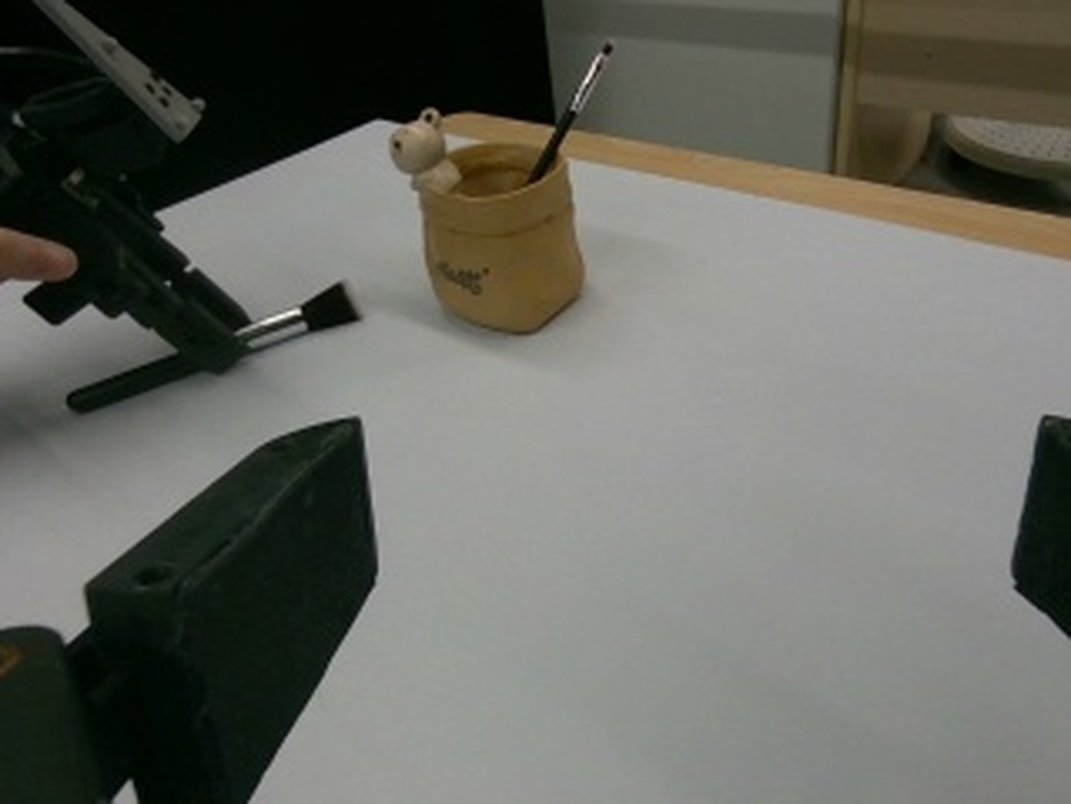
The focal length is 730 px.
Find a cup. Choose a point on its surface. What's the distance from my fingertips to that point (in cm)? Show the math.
Where the fingertips would meet: pixel (685, 443), depth ≈ 11.2 cm
Cup: pixel (497, 222), depth ≈ 34.2 cm
Ahead = object depth - fingertip depth = 34.2 - 11.2 = 23.0 cm
Right of the fingertips ≈ -7.0 cm
Down from the fingertips ≈ -9.0 cm
Total distance = √(ahead² + right² + down²) = √(23.0² + (-7.0)² + (-9.0)²) = 25.7 cm
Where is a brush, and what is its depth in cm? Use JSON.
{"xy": [329, 309], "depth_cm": 40.0}
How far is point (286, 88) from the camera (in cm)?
110.3
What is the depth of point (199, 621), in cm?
6.0
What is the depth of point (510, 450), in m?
0.31
